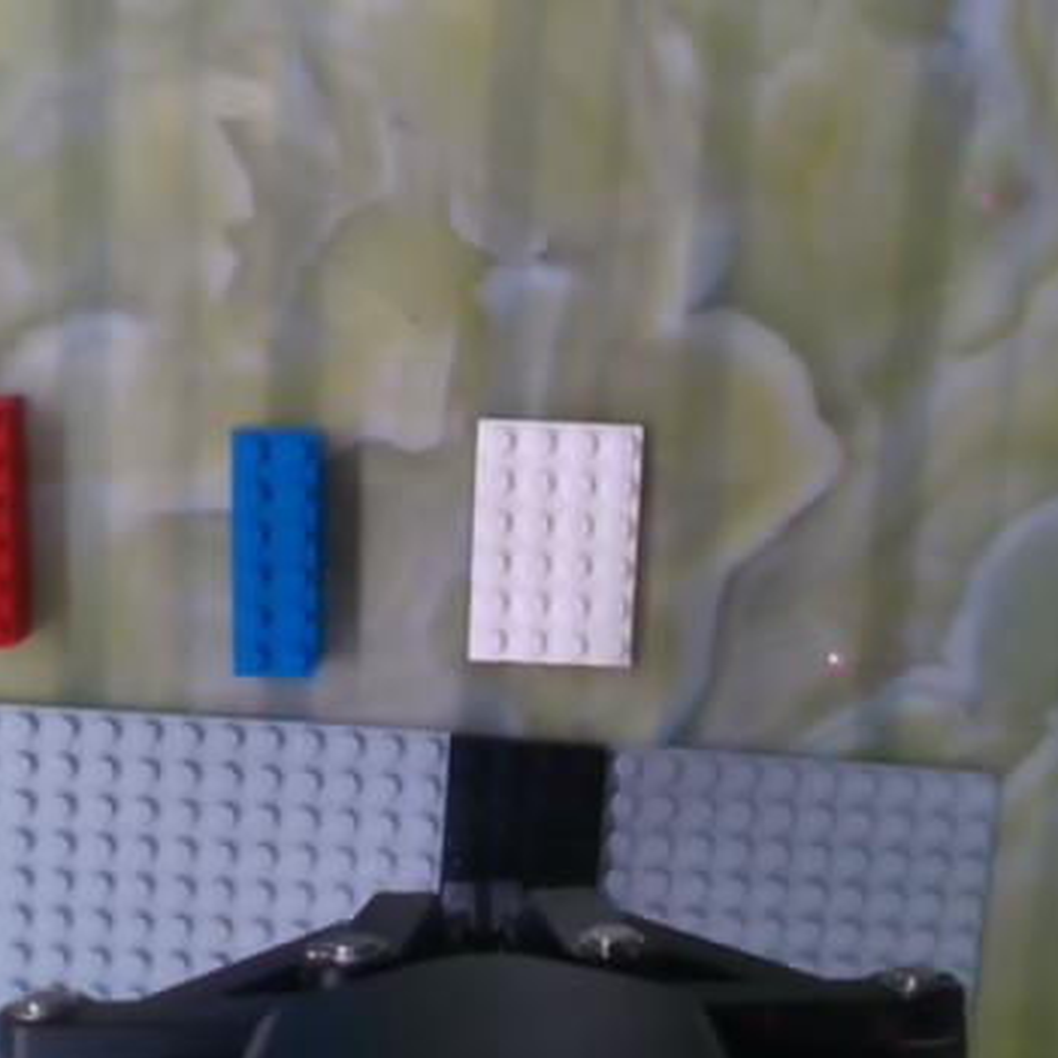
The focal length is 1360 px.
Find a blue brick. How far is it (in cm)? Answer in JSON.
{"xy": [273, 454], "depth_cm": 25.7}
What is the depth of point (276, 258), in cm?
26.1
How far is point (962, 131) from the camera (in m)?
0.261
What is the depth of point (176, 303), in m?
0.262
